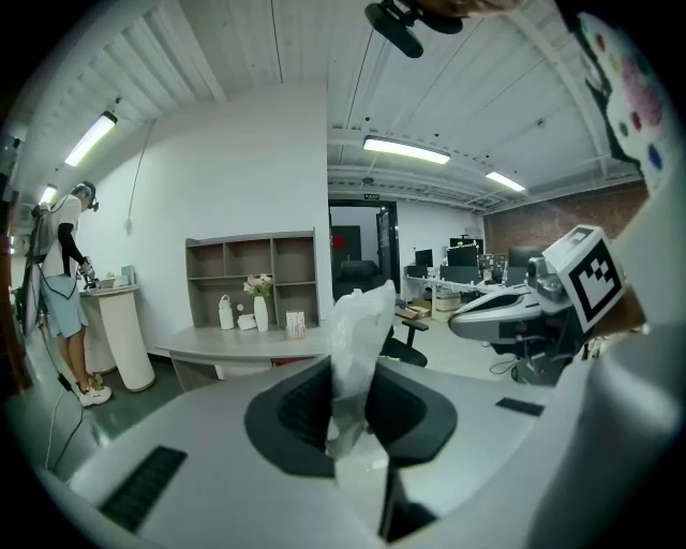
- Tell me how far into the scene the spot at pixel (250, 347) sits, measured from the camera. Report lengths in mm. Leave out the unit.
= 663
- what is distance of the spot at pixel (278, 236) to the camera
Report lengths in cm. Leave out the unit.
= 88.2
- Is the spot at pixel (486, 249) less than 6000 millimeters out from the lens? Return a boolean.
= true
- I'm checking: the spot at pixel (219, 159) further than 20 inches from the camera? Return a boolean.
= true
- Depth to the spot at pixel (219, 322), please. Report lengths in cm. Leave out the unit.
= 96.3
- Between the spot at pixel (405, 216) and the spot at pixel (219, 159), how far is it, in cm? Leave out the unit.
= 367.5
